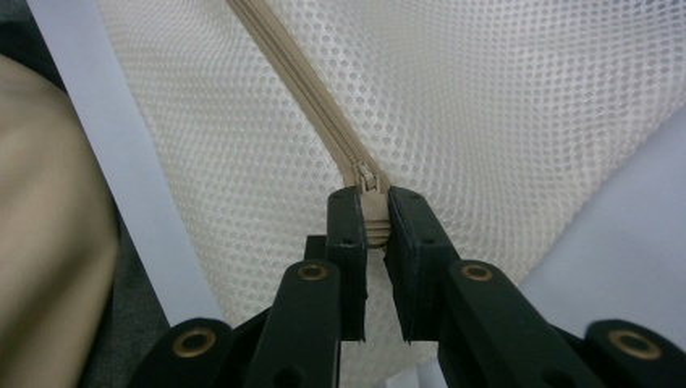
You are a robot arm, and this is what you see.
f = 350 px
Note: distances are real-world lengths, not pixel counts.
| the point at x=54, y=274 → the point at x=251, y=59 length | 16.1 centimeters |
| closer to viewer the point at x=54, y=274 vs the point at x=533, y=49 | The point at x=533, y=49 |
| estimated depth of the point at x=251, y=59 | 13.0 centimeters |
| distance from camera to the point at x=288, y=37 | 11.9 centimeters |
| distance from camera to the point at x=489, y=143 | 13.1 centimeters |
| the point at x=507, y=295 observed depth | 6.2 centimeters |
| the point at x=144, y=274 z-depth | 20.5 centimeters |
